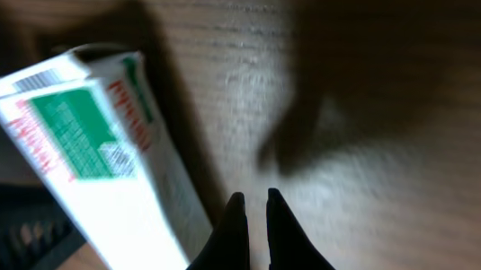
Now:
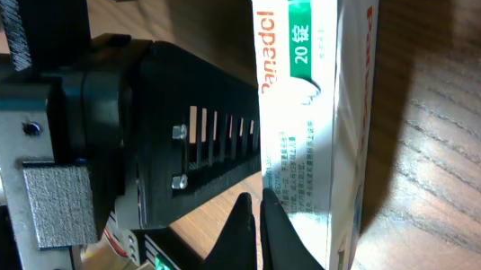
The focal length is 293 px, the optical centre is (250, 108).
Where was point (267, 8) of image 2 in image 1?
moved
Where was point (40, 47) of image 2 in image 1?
out of view
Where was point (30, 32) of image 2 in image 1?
out of view
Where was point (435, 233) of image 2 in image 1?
hidden
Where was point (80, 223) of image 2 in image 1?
out of view
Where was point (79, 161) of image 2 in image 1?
out of view
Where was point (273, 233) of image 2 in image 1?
on the gripper
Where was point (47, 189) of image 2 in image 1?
out of view
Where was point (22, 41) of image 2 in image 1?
out of view
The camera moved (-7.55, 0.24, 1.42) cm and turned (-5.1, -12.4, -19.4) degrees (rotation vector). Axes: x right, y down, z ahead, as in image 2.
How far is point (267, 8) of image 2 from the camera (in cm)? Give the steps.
Same point in image 1: it moved, so can't triangulate
Depth by eye ≈ 7.7 cm
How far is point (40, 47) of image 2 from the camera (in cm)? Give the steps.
Same point in image 1: out of view, so can't triangulate
Depth by eye ≈ 8.9 cm
